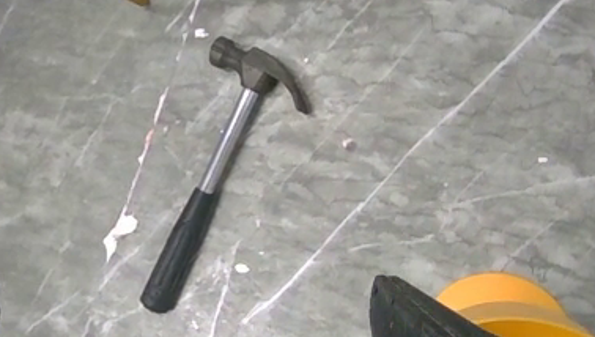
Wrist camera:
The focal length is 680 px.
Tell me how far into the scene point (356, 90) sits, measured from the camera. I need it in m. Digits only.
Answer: 0.389
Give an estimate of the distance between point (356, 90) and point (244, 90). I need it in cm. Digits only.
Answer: 6.2
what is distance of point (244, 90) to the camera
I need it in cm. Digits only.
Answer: 39.2
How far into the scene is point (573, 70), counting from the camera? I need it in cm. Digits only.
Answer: 36.5
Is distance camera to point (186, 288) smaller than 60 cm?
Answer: yes
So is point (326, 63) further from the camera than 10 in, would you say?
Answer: yes
